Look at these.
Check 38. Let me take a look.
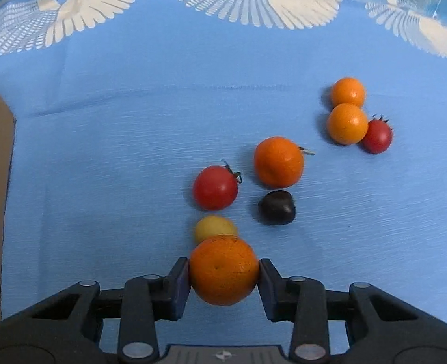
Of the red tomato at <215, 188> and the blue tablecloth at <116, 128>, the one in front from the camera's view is the red tomato.
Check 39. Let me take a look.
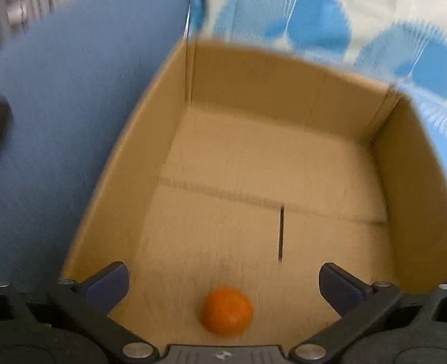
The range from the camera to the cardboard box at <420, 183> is 25.6 cm.
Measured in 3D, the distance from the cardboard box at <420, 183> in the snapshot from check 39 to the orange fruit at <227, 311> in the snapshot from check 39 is 23.0 cm.
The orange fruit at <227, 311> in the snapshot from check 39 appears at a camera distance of 19.8 cm.
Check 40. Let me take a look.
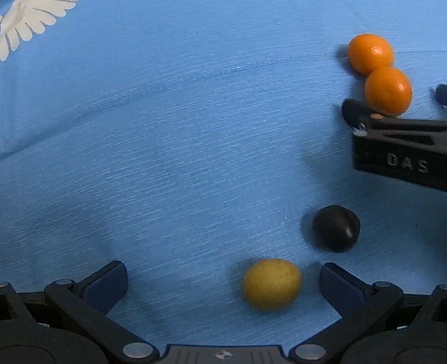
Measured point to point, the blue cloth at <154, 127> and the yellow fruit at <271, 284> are 11.4 cm apart.
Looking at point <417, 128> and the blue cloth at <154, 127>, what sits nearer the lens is point <417, 128>.
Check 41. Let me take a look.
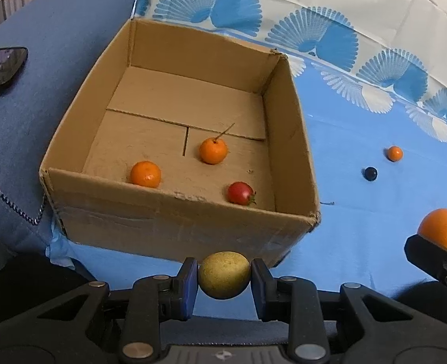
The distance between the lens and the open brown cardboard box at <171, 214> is 27.2 cm.
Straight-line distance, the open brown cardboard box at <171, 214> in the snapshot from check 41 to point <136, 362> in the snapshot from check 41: 22.0 cm.
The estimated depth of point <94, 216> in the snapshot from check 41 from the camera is 27.9 cm.
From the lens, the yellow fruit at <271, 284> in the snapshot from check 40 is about 12.6 cm away.
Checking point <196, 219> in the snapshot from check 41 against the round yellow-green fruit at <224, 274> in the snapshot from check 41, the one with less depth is the round yellow-green fruit at <224, 274> in the snapshot from check 41.
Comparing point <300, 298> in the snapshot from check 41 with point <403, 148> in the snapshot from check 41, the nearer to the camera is point <300, 298> in the snapshot from check 41.
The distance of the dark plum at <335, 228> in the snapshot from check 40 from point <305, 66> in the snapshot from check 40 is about 12.4 cm.
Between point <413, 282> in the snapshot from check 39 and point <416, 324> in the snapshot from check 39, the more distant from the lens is point <413, 282> in the snapshot from check 39.
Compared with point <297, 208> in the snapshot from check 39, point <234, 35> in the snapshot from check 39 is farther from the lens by 21.8 cm.
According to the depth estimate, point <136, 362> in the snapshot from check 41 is 5.4 cm from the camera.
